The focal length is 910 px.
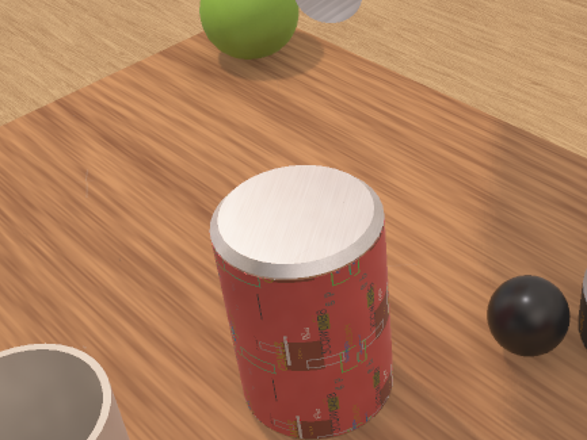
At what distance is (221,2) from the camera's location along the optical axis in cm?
66.9

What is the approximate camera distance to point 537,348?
0.432m

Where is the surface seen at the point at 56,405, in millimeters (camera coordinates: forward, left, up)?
(378, 97, -76)

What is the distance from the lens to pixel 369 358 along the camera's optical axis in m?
0.402

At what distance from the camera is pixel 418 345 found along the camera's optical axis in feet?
1.526

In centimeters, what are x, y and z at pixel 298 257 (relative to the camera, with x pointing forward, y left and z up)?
(36.1, -0.2, -1.5)

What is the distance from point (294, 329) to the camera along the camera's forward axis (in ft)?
1.234

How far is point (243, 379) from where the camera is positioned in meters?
0.426

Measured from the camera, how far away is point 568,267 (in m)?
0.498

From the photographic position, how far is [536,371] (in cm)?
44.4

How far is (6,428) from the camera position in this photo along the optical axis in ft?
1.231

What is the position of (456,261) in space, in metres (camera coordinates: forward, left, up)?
(0.511, -0.091, -0.024)
